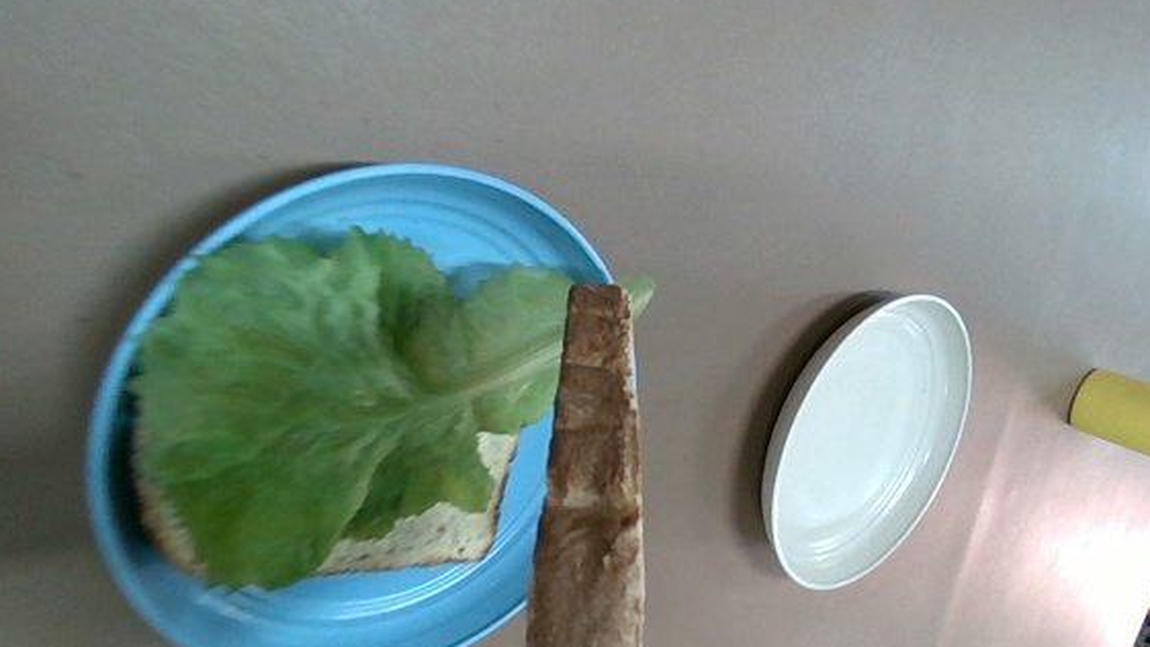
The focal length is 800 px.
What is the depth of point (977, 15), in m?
0.453
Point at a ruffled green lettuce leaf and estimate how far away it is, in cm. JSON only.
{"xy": [318, 390], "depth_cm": 24.9}
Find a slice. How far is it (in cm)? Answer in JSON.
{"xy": [588, 523], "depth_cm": 13.1}
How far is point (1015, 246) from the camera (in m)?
0.575
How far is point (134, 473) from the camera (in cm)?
23.8
